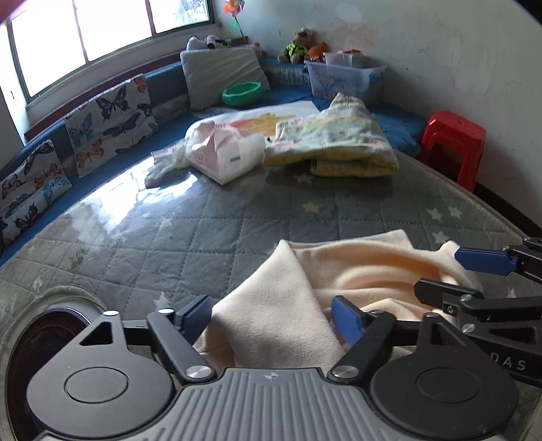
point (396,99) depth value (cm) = 120.9
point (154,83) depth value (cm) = 133.8
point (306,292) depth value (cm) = 15.8
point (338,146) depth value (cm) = 30.0
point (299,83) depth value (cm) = 146.3
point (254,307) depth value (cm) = 15.6
